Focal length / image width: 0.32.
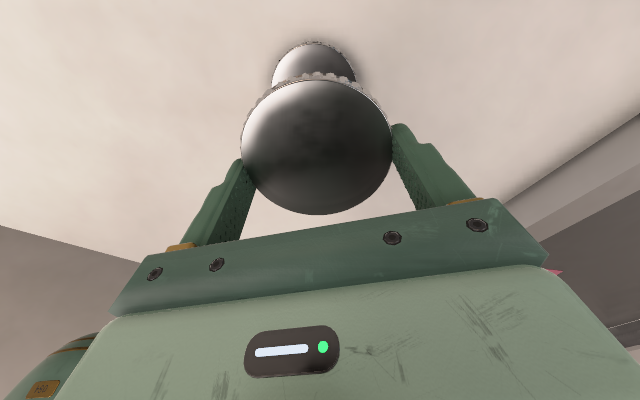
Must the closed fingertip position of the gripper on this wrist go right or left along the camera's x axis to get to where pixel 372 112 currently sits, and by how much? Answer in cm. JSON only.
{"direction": "right", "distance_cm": 2.9}

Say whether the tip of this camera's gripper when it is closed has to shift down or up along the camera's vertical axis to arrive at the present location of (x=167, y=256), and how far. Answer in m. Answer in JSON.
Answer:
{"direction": "down", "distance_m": 0.048}

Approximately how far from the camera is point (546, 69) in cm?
24.1

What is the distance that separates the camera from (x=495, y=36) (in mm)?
222

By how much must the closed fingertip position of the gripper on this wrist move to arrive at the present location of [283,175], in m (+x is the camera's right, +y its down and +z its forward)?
(-0.022, 0.014, -0.004)

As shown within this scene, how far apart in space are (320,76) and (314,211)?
0.088 metres

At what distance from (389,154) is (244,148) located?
86mm

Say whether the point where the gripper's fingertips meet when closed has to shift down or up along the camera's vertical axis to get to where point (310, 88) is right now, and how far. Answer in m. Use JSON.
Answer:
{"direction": "up", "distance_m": 0.026}

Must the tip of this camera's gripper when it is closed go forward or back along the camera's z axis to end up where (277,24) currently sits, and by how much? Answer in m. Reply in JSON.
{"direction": "forward", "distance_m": 0.064}

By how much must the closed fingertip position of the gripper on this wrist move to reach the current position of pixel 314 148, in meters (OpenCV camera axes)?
(-0.002, -0.001, -0.016)

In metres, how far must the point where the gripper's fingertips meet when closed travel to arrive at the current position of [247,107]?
0.160

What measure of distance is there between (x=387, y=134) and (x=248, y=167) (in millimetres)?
85

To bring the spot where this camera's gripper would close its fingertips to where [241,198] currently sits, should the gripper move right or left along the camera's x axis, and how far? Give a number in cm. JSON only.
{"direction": "left", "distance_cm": 4.4}

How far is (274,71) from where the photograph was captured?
22.9 centimetres

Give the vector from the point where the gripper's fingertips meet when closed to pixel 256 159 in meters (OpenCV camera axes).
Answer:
(-0.037, 0.005, -0.012)

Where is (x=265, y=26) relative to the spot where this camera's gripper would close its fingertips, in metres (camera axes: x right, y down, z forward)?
(-0.050, -0.135, 0.065)

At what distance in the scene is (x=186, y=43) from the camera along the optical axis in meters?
0.223

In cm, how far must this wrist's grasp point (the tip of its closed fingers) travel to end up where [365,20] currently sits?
15.9

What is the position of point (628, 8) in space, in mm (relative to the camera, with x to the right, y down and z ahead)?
(284, -176, 209)

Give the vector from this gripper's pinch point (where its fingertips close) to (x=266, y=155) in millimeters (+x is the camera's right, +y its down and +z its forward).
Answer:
(-31, 3, -14)
